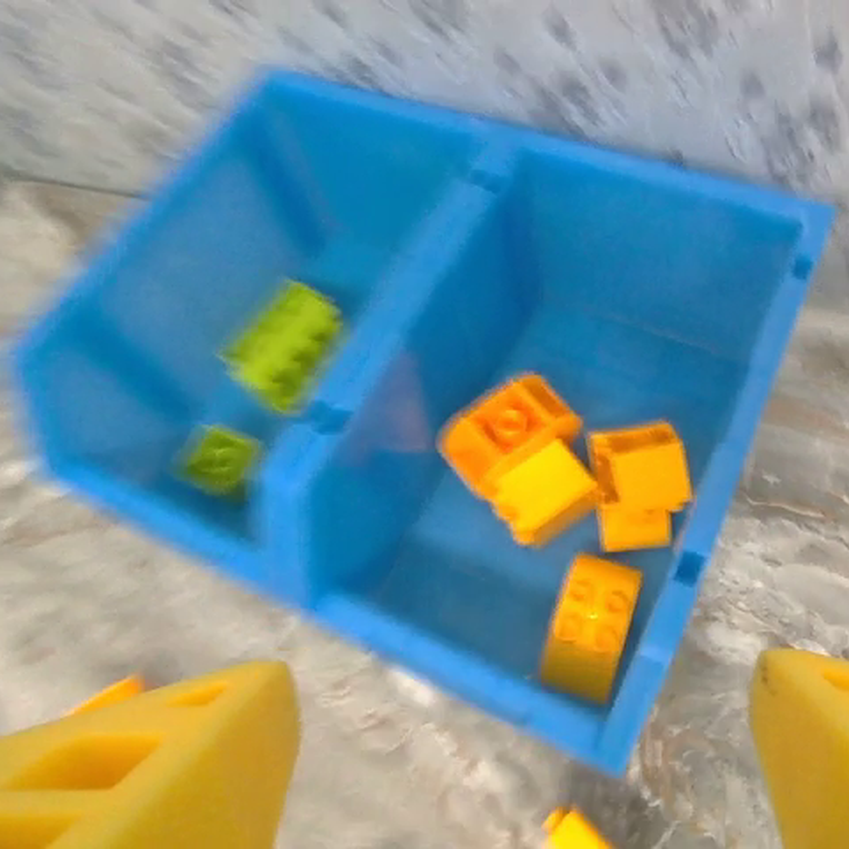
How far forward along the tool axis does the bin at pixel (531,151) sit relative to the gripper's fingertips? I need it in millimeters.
~278 mm
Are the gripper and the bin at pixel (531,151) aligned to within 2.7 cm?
no
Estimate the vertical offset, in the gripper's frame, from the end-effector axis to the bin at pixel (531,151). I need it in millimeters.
50 mm up
